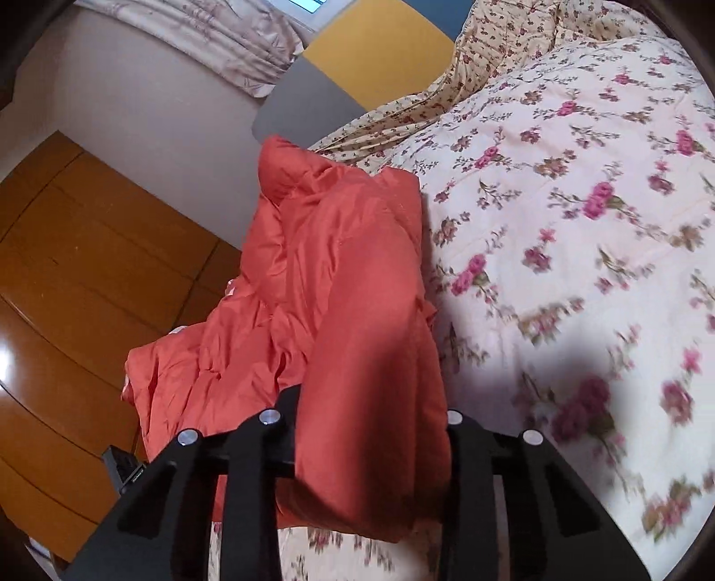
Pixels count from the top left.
### The quilt near column 559, row 215 closer than the spot at column 405, row 124?
a) No
b) Yes
b

### The spot at column 410, row 97 closer than the spot at column 409, row 190?
a) Yes
b) No
b

### The spot at column 445, row 256 closer than the spot at column 469, row 446?
a) No
b) Yes
a

### The spot at column 141, row 310 closer than the spot at column 366, row 382?
a) Yes
b) No
b

### Judging from the image, how far is the quilt near column 559, row 215 from the spot at column 405, row 124?
a) 120.0 centimeters
b) 74.6 centimeters
b

### how far apart the spot at column 141, row 310 and the spot at column 445, row 256
a) 100.9 centimeters
b) 152.8 centimeters
c) 231.4 centimeters
b

### How distant is the spot at column 366, row 382 from the spot at column 469, row 446?
a) 3.6 centimeters
b) 2.2 centimeters
a

